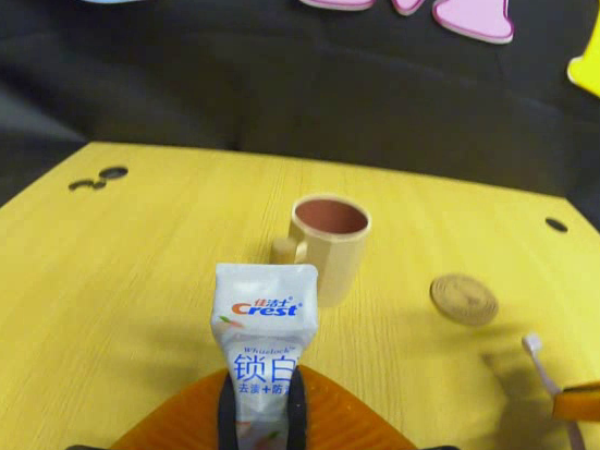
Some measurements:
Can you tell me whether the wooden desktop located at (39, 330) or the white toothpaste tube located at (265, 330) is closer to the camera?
the white toothpaste tube
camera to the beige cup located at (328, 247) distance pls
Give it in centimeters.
approx. 31.0 cm
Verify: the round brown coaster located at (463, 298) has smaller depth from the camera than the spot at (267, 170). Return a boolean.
true
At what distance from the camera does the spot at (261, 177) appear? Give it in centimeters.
approx. 58.0 cm
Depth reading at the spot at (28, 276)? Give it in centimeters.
approx. 30.8 cm
